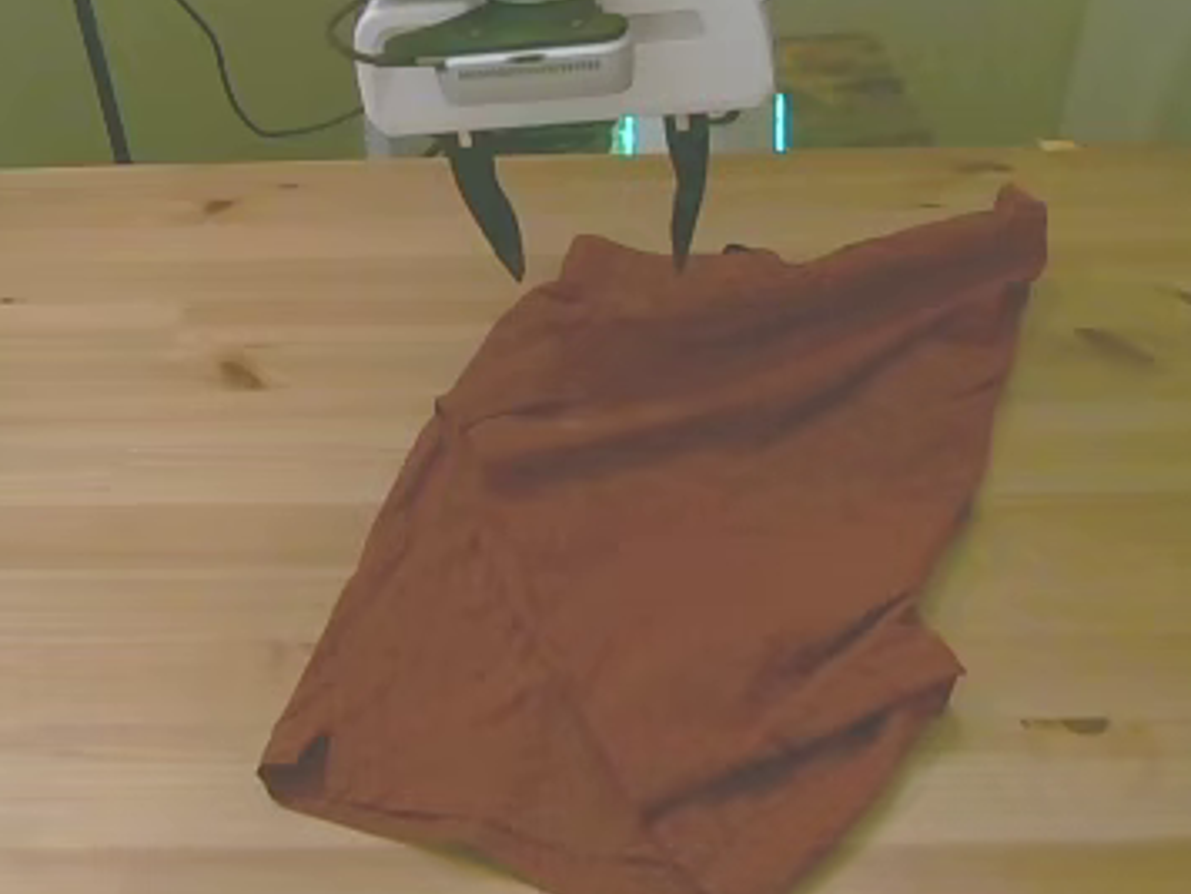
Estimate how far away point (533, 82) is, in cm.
63.0
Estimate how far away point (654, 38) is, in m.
0.608
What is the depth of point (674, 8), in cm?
60.0
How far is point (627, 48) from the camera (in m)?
0.613
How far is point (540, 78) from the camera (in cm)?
62.8
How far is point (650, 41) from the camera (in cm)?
60.9
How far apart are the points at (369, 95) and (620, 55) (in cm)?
12.4
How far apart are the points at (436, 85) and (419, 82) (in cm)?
0.8
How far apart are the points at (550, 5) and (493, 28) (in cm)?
3.9
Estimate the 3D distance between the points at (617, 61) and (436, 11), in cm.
8.7
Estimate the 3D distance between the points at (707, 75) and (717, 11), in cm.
3.2
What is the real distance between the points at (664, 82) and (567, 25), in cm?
5.3
